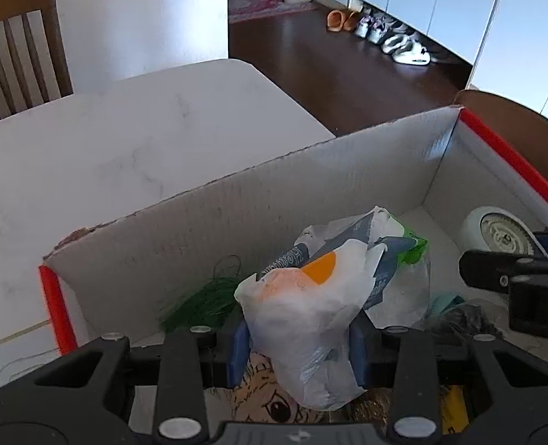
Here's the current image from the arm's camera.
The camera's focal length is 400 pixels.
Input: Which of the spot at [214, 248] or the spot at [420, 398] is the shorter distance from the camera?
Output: The spot at [420, 398]
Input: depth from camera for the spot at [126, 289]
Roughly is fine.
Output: 21 cm
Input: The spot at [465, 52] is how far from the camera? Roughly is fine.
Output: 170 cm
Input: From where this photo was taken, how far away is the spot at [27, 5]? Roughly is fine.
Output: 73 cm
